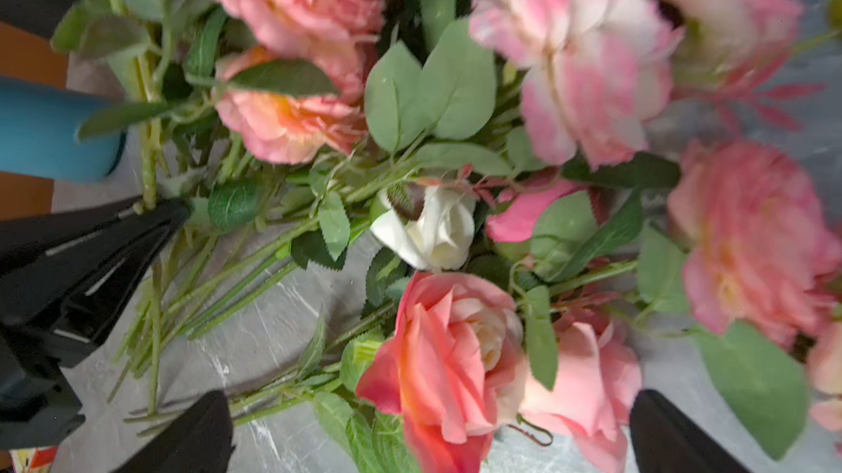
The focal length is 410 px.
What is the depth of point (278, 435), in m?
0.31
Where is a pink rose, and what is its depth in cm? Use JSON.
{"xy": [449, 372], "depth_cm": 17.0}
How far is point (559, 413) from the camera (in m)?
0.17
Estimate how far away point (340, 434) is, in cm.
25.7
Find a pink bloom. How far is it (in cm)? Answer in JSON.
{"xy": [566, 17], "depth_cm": 11.8}
